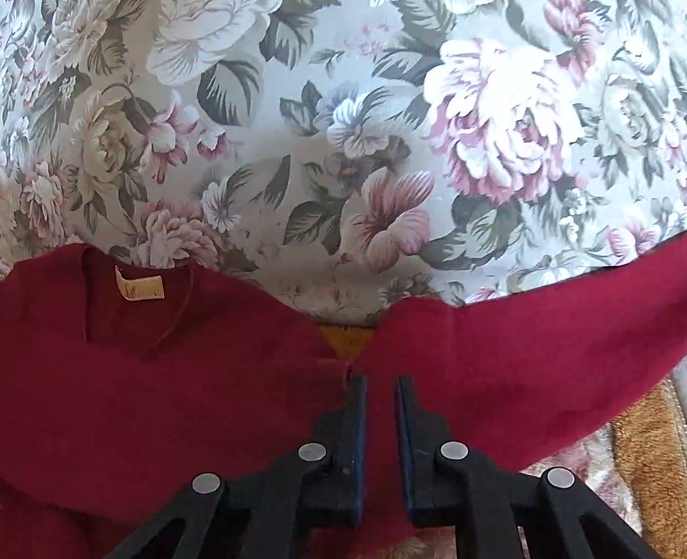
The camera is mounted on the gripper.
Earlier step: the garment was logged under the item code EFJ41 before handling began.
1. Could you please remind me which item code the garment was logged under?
EFJ41
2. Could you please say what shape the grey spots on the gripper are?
Round
3. The sweater @ x=93, y=376 — depth? No need to be exact.
181 millimetres
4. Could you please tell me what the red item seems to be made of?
Soft knitted fabric
5. Report the depth value at the point at x=280, y=9. No need to be exact.
179 millimetres
6. Not the pixel distance, the real one: how far is the sweater @ x=93, y=376 from the point at x=114, y=234? No need to be exact.
108 millimetres
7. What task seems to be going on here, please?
Handling or folding a garment
